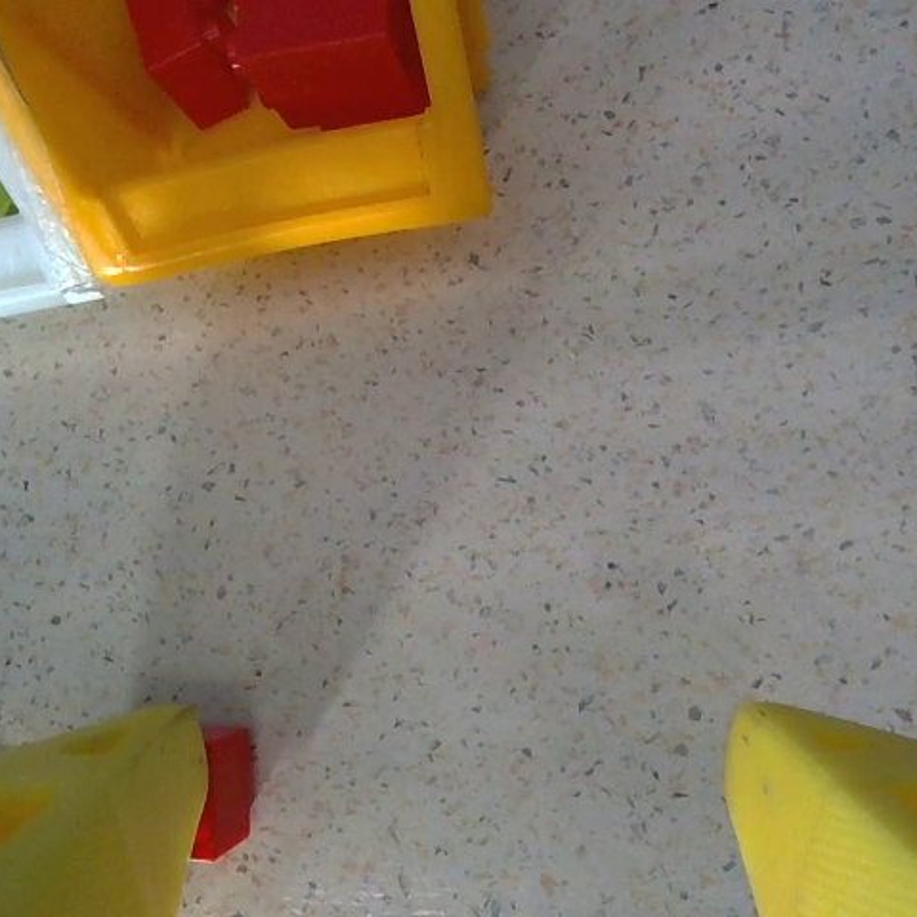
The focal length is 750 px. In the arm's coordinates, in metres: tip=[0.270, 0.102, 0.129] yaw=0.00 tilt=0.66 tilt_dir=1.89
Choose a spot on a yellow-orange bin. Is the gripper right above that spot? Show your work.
Yellow-orange bin: pixel (297, 191)
Spot straight below the gripper: (562, 659)
Error right in the image ~ -0.063 m
Error up in the image ~ 0.126 m
Image right, in the arm's axes = (cos(yaw), sin(yaw)) = (cos(0.00), sin(0.00)) = (1.000, 0.000)
Image up, in the arm's axes = (-sin(yaw), cos(yaw)) = (0.000, 1.000)
Move = error right * image right + error up * image up = -0.063 * (1.000, 0.000) + 0.126 * (0.000, 1.000) = (-0.063, 0.126) m
New position = tip + move = (0.270, 0.102) + (-0.063, 0.126) = (0.207, 0.228) m
Distance to move = sqrt((-0.063)**2 + 0.126**2) = 0.141 m
Lined up (within 0.02 m)? 0.141 >= 0.02, so no
